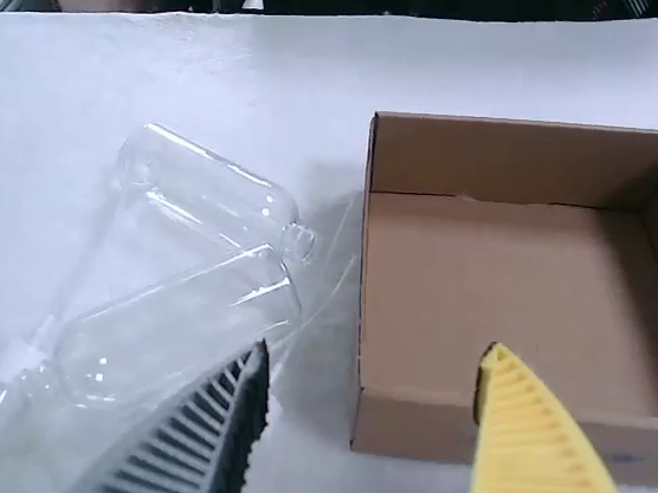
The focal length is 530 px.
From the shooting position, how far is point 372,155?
0.864 feet

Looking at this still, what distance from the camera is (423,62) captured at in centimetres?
38.4

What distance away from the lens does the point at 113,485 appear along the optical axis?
0.080 meters

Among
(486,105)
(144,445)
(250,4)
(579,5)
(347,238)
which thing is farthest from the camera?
(250,4)

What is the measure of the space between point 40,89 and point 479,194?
28.8 centimetres

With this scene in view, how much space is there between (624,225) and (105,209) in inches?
10.74

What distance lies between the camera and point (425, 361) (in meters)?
0.230

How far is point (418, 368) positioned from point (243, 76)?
0.238 m

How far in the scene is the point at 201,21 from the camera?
407 mm

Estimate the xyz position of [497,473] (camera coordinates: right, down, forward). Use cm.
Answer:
(2.5, 3.4, 8.1)

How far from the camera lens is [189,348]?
0.762ft

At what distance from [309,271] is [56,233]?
132mm

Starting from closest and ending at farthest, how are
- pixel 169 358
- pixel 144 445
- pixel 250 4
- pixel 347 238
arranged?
1. pixel 144 445
2. pixel 169 358
3. pixel 347 238
4. pixel 250 4

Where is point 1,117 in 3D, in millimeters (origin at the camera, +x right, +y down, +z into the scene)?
(-205, -81, 328)

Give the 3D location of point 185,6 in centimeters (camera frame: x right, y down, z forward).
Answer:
(-36.6, -61.1, 135.2)

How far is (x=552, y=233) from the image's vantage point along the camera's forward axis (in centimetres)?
27.9

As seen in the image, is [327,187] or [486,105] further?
[486,105]

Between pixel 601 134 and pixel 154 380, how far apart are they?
0.229 meters

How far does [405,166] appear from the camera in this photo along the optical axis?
0.275 metres

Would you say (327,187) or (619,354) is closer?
(619,354)

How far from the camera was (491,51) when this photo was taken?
39.6 cm

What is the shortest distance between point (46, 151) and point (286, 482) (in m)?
0.236

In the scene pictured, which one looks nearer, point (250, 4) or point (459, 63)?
point (459, 63)
